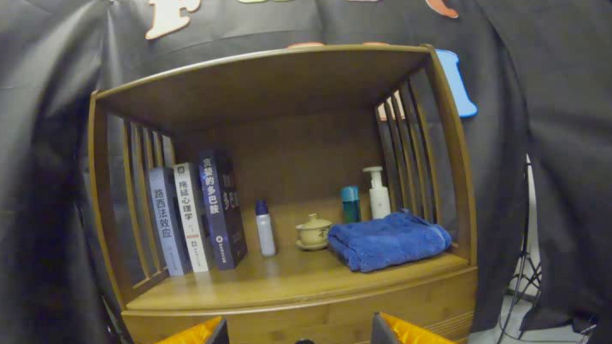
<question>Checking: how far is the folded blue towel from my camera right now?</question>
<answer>45.3 centimeters</answer>
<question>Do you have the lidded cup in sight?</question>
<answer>yes</answer>
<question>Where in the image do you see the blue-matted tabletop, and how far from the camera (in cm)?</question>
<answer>I can't tell, because I don't see any blue-matted tabletop.</answer>
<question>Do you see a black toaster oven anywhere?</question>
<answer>no</answer>
